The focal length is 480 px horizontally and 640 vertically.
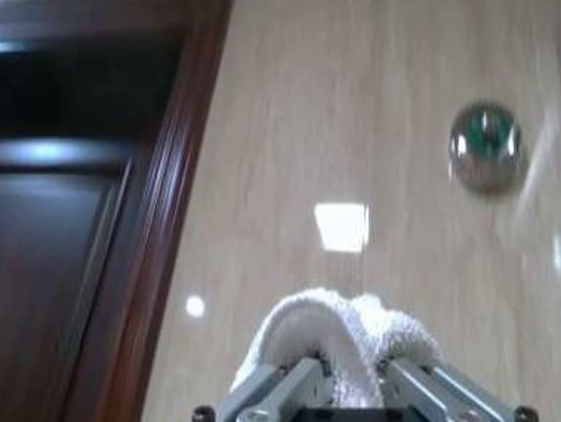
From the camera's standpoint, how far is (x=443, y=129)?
467 mm

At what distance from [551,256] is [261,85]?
0.332m

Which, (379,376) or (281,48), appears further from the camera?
(281,48)

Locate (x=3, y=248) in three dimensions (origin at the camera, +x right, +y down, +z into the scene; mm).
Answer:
(-358, 36, 657)

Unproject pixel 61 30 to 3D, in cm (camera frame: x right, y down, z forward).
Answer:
(-27.5, -17.2, 62.7)

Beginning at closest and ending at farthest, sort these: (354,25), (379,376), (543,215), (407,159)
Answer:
(379,376), (543,215), (407,159), (354,25)

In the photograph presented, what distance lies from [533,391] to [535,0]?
32.4 cm

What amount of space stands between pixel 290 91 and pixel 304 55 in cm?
4.1

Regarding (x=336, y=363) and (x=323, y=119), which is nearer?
(x=336, y=363)

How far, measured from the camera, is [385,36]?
53.4 centimetres

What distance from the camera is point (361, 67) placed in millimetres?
526

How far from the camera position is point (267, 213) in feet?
1.602

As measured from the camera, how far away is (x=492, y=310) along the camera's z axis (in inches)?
15.34

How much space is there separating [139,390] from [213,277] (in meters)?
0.100

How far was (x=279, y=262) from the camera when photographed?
466mm

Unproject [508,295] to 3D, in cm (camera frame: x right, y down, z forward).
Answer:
(19.3, 5.4, 39.0)

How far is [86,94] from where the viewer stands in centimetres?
66.2

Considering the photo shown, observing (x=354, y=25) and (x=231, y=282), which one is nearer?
(x=231, y=282)

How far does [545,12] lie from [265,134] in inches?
12.59

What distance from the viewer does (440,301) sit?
0.406m

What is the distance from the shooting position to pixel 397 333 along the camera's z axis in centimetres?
17.8

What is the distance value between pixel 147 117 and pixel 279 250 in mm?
273

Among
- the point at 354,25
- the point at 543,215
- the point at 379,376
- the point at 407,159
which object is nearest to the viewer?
the point at 379,376
